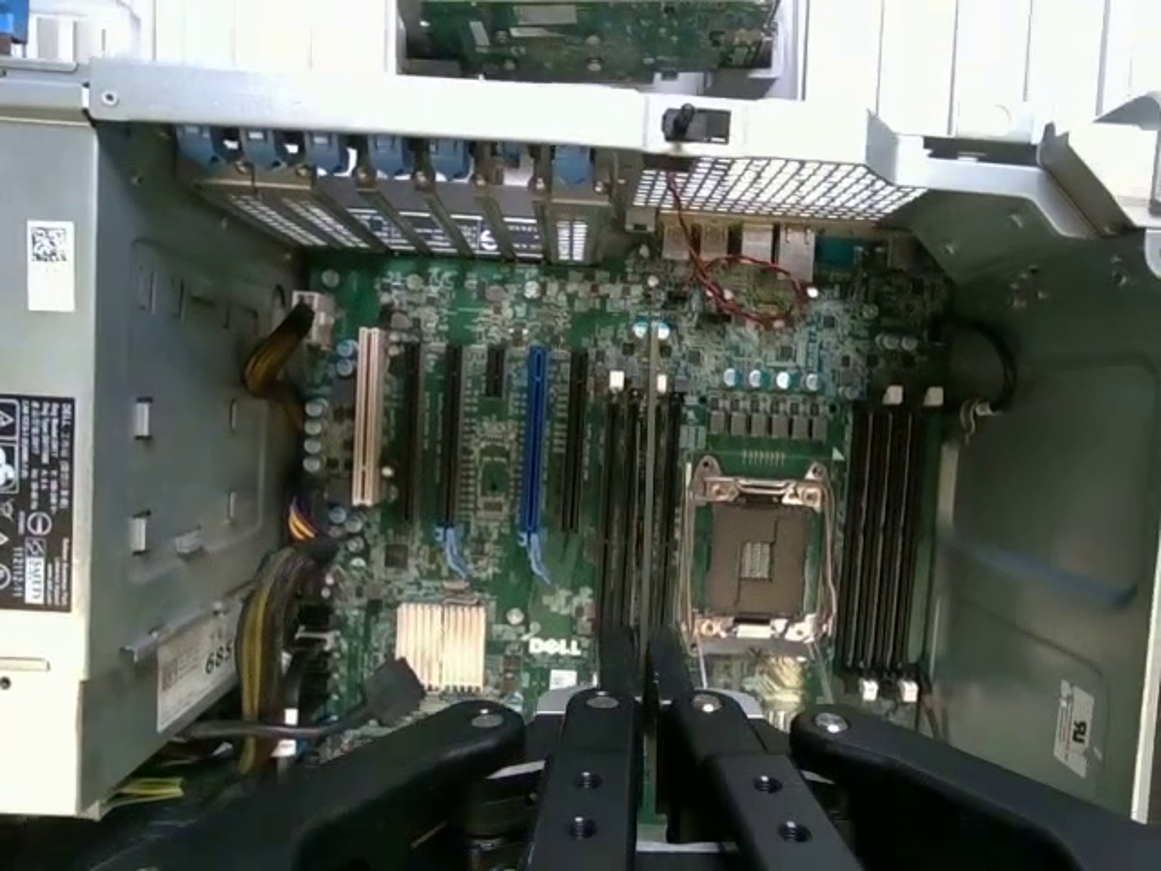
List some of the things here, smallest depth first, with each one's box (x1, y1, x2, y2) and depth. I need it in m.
- metal computer case: [0, 62, 1161, 818], 0.288 m
- green circuit board: [423, 0, 778, 82], 0.315 m
- black memory slot: [483, 345, 506, 399], 0.350 m
- black memory slot: [437, 345, 464, 528], 0.353 m
- red wire: [666, 172, 809, 328], 0.353 m
- black memory slot: [561, 350, 588, 532], 0.353 m
- black memory slot: [395, 343, 423, 523], 0.354 m
- blue expansion slot: [519, 347, 550, 581], 0.357 m
- black memory slot: [651, 394, 684, 626], 0.358 m
- green circuit board: [308, 240, 947, 715], 0.359 m
- beige heatsink: [395, 602, 486, 691], 0.360 m
- black memory slot: [889, 412, 932, 673], 0.360 m
- black memory slot: [615, 392, 644, 622], 0.360 m
- black memory slot: [858, 410, 894, 670], 0.361 m
- black memory slot: [597, 394, 626, 626], 0.363 m
- black memory slot: [836, 406, 871, 671], 0.366 m
- black memory slot: [871, 408, 912, 673], 0.368 m

